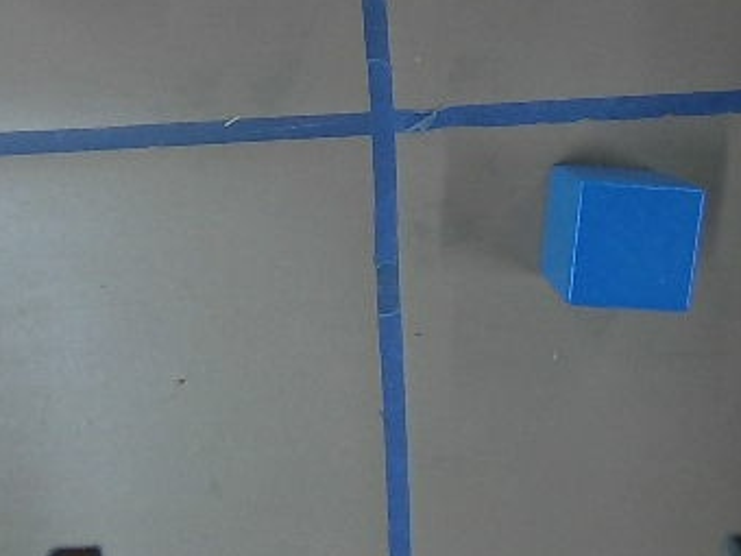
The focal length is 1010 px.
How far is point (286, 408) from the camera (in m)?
0.447
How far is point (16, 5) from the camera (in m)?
0.419
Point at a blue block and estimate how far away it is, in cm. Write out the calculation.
Pixel: (620, 225)
Edge pixels: (546, 232), (698, 245)
Size in the image = sqrt((698 - 546)^2 + (245 - 232)^2) = 153 px
Actual size: about 6.0 cm
Depth = focal length * actual size / size in the image = 1010 * 6.0 / 153 = 39.6 cm
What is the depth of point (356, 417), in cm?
44.8
